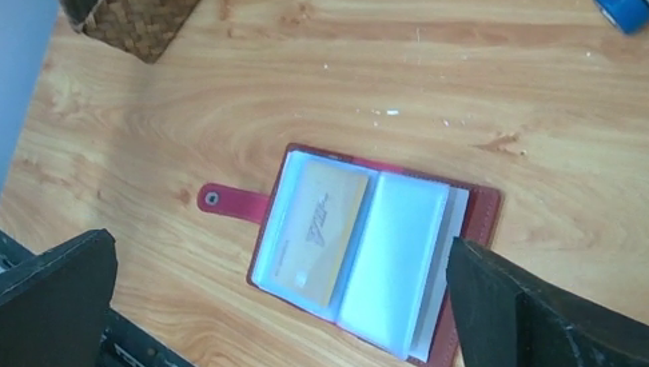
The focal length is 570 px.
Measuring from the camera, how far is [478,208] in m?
0.31

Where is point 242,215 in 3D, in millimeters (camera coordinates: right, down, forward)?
(-60, 23, 415)

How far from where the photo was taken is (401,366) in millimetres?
324

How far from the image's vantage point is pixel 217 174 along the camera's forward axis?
1.475ft

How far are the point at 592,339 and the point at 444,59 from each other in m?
0.29

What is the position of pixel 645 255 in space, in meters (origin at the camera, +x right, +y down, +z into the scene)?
(0.145, 0.033, 0.264)

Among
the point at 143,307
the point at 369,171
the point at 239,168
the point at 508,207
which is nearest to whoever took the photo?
the point at 508,207

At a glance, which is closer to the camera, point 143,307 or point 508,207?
point 508,207

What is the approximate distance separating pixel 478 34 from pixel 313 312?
19.4cm

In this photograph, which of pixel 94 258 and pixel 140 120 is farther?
pixel 140 120

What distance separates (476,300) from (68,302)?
86 mm

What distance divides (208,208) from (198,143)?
97mm

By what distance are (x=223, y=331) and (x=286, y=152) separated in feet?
0.45

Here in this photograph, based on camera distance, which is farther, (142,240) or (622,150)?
(142,240)

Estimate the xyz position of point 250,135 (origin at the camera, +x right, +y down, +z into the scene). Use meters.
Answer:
(-0.057, -0.037, 0.436)

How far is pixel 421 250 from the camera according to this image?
0.31 meters

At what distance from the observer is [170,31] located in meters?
0.52

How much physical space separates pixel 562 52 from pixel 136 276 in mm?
369

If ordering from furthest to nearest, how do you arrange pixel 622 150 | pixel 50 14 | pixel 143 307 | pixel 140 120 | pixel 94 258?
pixel 50 14 > pixel 140 120 > pixel 143 307 > pixel 622 150 > pixel 94 258

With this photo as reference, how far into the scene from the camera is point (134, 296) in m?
0.48

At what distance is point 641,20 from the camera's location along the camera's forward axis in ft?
0.89

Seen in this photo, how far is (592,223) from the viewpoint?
0.28m

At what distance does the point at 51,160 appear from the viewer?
0.62 meters
